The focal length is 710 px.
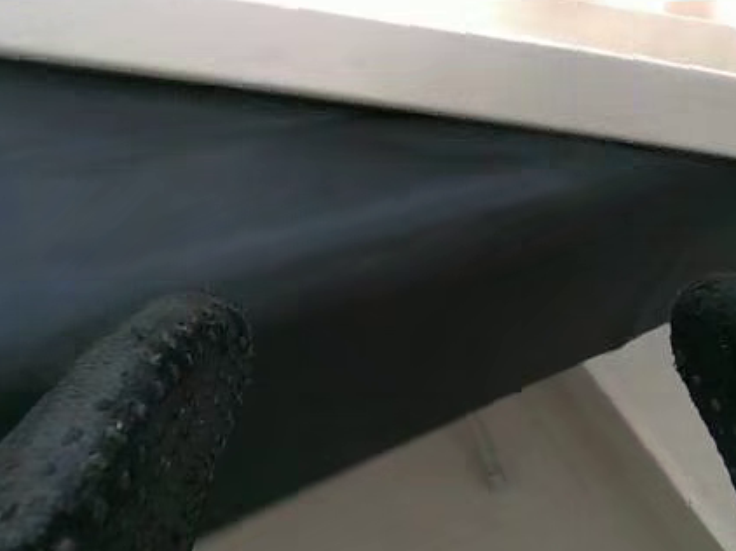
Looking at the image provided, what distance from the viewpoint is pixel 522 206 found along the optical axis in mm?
246

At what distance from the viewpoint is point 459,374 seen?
270 mm

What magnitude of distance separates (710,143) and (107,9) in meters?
0.239

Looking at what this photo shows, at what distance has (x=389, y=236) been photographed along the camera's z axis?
220 mm

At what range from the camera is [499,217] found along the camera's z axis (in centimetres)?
24.0

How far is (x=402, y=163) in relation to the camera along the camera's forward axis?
249 mm

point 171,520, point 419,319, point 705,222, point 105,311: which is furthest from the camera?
point 705,222

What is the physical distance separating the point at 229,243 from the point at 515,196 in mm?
103

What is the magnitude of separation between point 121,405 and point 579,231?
216mm

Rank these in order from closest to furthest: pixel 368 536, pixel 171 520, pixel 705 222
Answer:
pixel 171 520, pixel 705 222, pixel 368 536

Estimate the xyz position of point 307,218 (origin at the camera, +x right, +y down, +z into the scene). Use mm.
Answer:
(-18, -17, 216)

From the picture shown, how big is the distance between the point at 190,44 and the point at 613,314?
0.206m

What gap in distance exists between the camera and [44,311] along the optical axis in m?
0.175

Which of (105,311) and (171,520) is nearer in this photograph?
(171,520)

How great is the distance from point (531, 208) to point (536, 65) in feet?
0.203

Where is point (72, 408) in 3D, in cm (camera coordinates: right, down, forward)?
(-2.7, 1.2, 6.8)

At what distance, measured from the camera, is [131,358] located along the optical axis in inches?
2.95

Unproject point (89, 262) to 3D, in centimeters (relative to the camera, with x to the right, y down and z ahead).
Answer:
(-7.1, -0.3, 18.8)

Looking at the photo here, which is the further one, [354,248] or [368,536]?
[368,536]

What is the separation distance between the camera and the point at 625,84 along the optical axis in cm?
27.3

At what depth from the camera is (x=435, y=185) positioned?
242 millimetres

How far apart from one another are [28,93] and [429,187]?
0.454 feet

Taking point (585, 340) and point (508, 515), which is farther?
point (508, 515)
